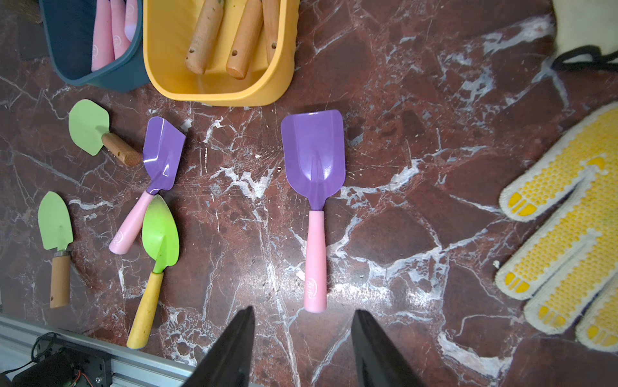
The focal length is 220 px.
Q1. If the green shovel at pixel <159, 233> were moved to the opposite side of the gripper, would it then be to the right of the gripper from the camera's view?
(A) no (B) yes
A1. B

Q2. Which half of a mirrored copy of this photo contains the green shovel at pixel <159, 233>, right or left?
(A) left (B) right
A2. B

